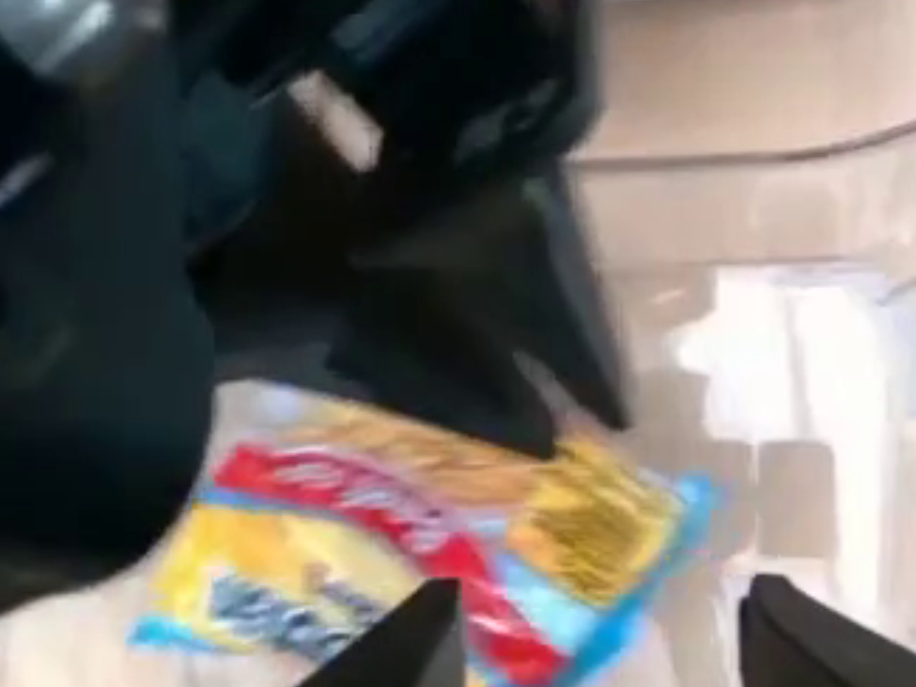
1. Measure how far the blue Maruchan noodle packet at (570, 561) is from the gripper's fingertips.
11.5 centimeters
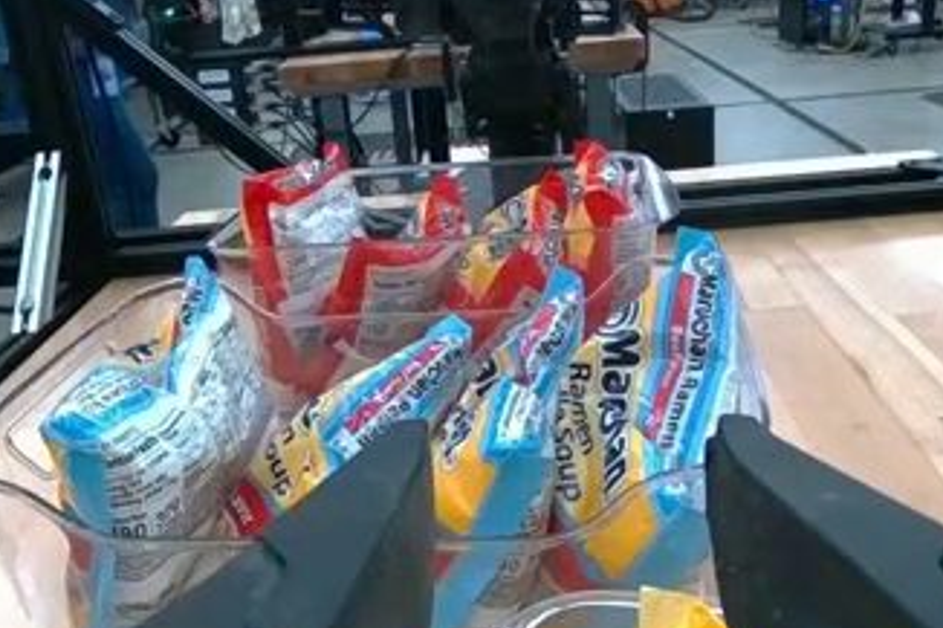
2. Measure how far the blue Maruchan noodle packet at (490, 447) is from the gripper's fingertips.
17.4 centimeters
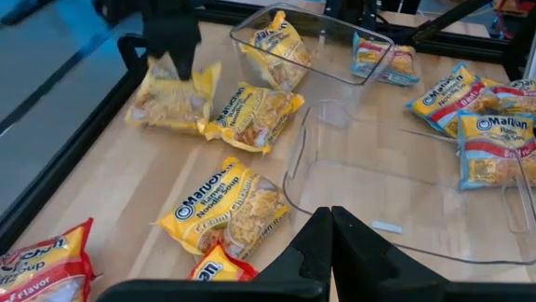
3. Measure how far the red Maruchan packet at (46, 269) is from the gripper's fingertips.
32.6 centimeters
